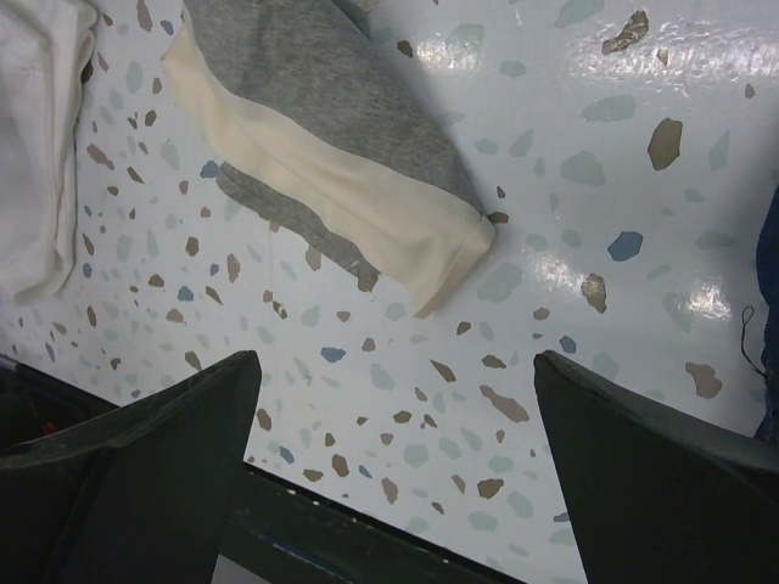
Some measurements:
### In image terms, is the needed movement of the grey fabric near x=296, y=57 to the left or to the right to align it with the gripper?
Right.

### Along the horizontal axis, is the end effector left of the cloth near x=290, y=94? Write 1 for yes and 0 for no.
0

